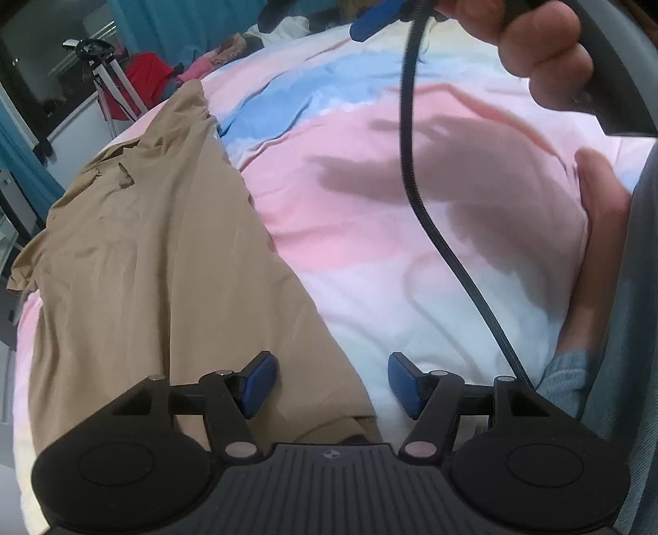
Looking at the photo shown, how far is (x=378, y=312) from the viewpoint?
0.166 meters

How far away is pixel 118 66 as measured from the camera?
0.800 m

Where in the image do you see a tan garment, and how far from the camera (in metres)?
[156,255], 0.214 metres

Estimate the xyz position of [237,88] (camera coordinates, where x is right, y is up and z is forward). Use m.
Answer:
(-0.172, 0.354, 0.448)

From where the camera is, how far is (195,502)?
4.2 centimetres

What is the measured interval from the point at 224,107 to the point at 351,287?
0.422m

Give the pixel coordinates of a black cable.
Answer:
(415,197)

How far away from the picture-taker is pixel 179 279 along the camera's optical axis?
0.629ft

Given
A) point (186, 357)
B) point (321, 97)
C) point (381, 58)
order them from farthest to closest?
1. point (381, 58)
2. point (321, 97)
3. point (186, 357)

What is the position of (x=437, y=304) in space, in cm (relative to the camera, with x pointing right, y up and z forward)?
(5.6, -1.0, 16.0)

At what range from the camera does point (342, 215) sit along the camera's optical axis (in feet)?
0.704

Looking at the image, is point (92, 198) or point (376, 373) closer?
point (376, 373)

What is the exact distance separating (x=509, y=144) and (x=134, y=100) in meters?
1.457

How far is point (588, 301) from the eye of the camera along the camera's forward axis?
0.130 metres

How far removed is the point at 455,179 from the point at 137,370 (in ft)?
0.836

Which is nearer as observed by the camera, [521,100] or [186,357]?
[186,357]

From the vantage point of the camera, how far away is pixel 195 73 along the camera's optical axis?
1102mm

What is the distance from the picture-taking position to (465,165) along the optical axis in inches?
8.03

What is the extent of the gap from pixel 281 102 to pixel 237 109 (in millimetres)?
82
